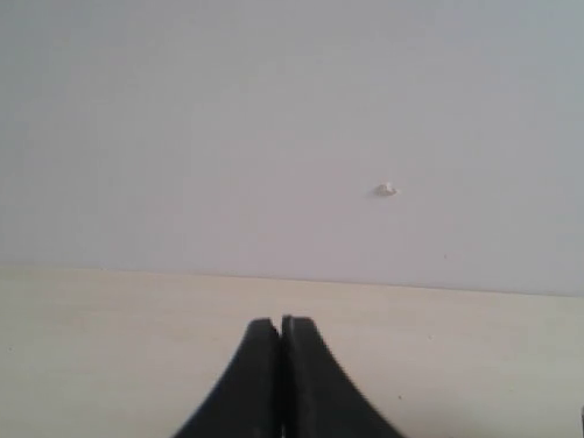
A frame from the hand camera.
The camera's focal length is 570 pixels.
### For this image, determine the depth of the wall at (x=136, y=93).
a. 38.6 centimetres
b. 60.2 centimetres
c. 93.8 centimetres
b

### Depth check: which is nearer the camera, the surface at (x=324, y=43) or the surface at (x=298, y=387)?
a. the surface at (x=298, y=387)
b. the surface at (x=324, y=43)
a

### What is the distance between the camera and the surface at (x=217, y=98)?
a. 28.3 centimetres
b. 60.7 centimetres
b

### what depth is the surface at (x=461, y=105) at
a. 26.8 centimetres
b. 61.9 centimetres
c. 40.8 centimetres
b

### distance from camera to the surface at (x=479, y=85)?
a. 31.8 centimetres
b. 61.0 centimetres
b

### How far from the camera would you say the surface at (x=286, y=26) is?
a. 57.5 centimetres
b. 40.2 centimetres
a

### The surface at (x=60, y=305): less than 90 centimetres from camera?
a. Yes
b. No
a

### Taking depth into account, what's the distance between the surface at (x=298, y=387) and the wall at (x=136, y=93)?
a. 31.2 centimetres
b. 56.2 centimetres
b

